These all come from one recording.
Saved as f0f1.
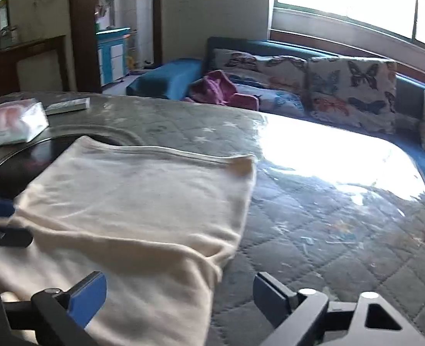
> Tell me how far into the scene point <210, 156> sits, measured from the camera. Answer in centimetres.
42.7 centimeters.
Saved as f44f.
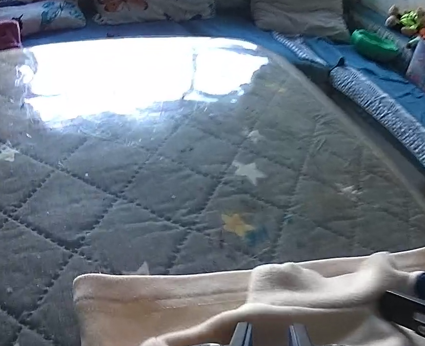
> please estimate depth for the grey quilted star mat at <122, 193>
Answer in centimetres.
24.6 centimeters.
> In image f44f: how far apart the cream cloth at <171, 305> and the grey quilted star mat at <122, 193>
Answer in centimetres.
10.4 centimeters.
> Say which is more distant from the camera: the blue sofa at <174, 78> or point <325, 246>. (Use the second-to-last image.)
The blue sofa at <174, 78>.
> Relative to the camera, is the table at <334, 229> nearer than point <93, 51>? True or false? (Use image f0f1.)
True.
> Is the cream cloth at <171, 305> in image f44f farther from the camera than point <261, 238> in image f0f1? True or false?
False.
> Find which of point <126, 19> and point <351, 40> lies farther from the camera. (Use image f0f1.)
Point <126, 19>.
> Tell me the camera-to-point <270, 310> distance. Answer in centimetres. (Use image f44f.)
15.7 centimeters.
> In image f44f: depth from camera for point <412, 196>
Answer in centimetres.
32.4 centimeters.
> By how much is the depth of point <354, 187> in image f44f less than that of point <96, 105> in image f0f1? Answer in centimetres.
30.7 centimeters.
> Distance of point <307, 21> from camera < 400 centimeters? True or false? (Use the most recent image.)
True.
